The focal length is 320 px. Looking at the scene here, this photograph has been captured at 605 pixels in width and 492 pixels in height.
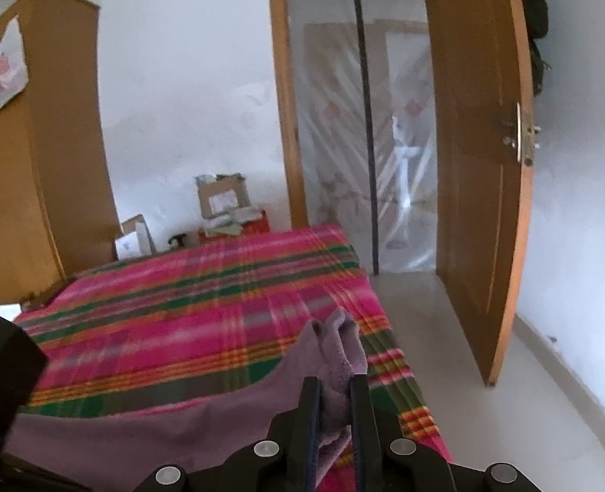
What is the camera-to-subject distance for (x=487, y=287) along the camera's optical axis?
1053mm

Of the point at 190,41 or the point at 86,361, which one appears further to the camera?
the point at 190,41

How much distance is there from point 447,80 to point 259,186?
1.063 m

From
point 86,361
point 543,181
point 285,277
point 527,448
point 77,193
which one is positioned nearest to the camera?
point 86,361

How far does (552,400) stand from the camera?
0.820 meters

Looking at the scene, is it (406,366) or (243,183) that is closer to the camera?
(406,366)

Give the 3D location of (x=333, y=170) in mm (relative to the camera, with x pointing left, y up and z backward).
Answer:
(-167, 433, -1801)

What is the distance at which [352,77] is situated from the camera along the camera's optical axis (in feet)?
5.319

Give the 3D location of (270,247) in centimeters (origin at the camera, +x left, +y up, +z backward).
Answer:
(6.3, -0.2, -63.1)

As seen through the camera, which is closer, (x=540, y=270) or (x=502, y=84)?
(x=502, y=84)

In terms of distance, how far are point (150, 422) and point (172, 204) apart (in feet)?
4.966

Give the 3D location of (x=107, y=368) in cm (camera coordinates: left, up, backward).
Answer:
(24.0, -13.4, -31.8)

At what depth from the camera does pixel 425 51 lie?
60.80 inches

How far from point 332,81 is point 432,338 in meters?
1.436

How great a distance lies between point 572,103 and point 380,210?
1.265 metres

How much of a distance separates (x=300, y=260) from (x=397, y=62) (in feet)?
5.232

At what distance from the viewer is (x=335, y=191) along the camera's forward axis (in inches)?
72.50

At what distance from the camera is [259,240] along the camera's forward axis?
681mm

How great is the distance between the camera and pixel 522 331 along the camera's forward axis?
3.882ft

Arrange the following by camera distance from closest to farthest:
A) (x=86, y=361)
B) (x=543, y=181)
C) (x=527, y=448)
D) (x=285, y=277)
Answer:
(x=86, y=361) < (x=285, y=277) < (x=527, y=448) < (x=543, y=181)

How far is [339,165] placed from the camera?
179.3 cm

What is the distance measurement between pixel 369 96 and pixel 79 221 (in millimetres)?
1600

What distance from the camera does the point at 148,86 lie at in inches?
53.90
